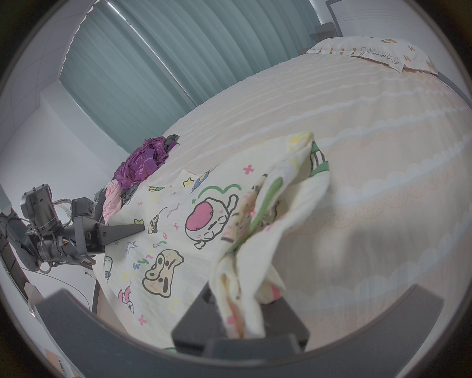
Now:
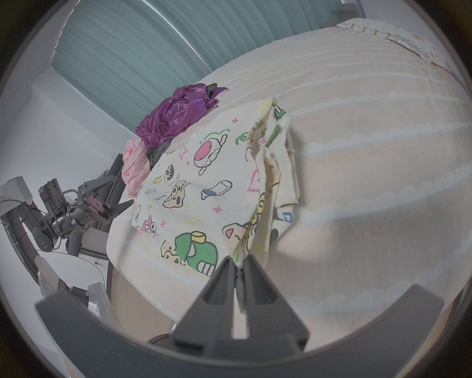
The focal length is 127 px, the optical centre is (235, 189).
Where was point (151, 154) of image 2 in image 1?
[124, 195]
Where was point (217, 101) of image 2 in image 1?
[166, 157]
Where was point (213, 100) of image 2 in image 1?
[164, 156]
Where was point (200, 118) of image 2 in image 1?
[154, 171]
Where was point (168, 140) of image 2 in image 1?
[136, 184]
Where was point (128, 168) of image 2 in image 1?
[106, 205]
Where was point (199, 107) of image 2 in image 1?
[150, 164]
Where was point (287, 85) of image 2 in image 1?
[193, 155]
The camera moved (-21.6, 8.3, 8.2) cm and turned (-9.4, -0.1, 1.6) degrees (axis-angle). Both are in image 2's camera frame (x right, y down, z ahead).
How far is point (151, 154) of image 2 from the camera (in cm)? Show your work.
Match in image 1: (124, 195)
Lens distortion: too large to triangulate
Depth by eye ≈ 38.3 cm
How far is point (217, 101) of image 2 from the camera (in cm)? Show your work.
Match in image 1: (166, 157)
Lens distortion: too large to triangulate
Depth by eye ≈ 35.4 cm
